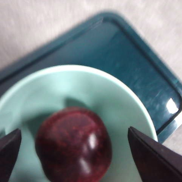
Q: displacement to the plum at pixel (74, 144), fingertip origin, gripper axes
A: 0.1 inches to the left; 0.1 inches down; 0.4 inches back
